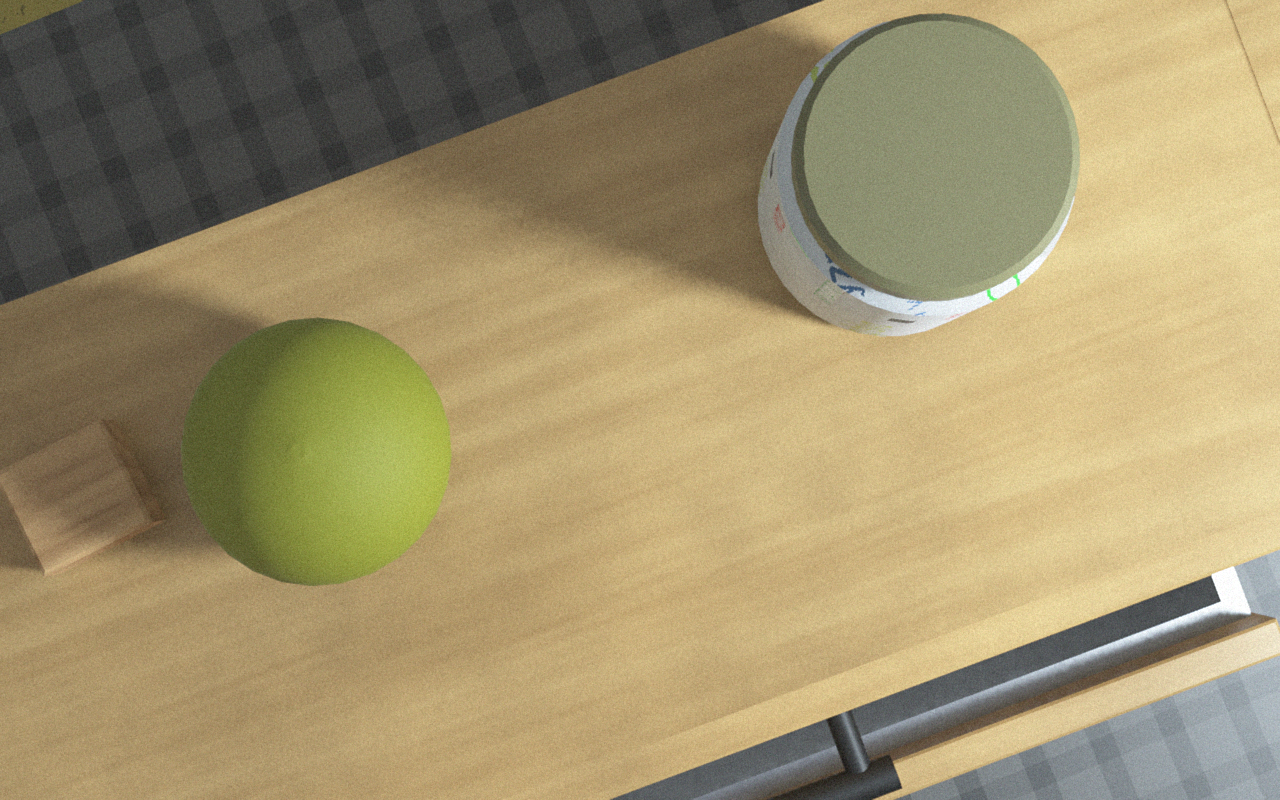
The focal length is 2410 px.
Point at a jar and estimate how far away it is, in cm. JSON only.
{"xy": [918, 175], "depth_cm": 52.2}
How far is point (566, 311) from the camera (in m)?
0.634
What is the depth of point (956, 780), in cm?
94.8
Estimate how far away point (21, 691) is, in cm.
63.2
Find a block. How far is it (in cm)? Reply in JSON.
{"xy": [79, 497], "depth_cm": 61.3}
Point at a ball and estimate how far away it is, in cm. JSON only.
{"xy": [316, 451], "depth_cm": 56.7}
